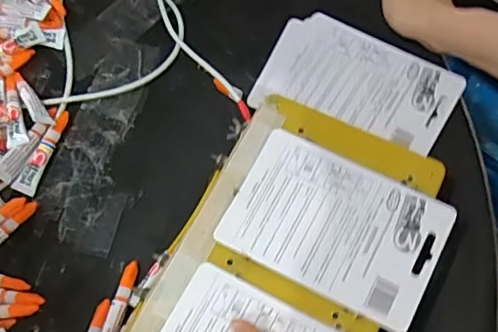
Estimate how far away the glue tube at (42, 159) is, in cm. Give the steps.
Endpoints: (62, 110), (22, 195)
True size ≈ 8.8 cm
Size in the image = sqrt((62 - 22)^2 + (195 - 110)^2) = 94 px
Focal length ≈ 530 px
Depth = focal length * true size / size in the image = 530 * 8.8 / 94 = 49.6 cm
